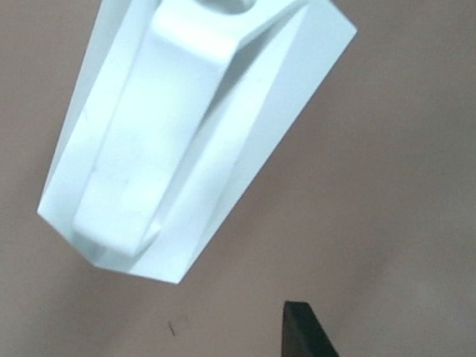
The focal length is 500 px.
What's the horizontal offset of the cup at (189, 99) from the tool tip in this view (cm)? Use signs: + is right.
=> 1.9
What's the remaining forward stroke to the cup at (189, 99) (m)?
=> 0.036
